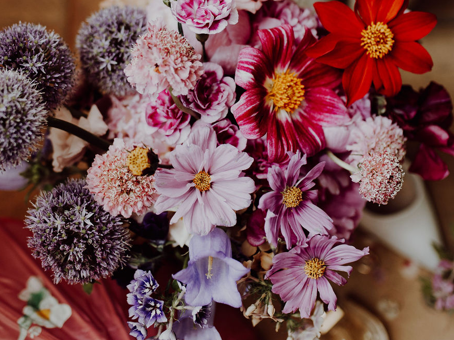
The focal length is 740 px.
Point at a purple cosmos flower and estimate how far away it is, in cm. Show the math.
Location: (204, 182)
Opposite edges: (190, 232), (215, 133)
Size in the image = √((215 - 190)² + (232 - 133)²) = 102 px
True size ≈ 7.0 cm
Depth = focal length × true size / size in the image = 740 × 7.0 / 102 = 50.8 cm
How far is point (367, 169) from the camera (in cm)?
52.1
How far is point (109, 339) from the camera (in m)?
0.612
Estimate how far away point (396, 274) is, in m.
0.759
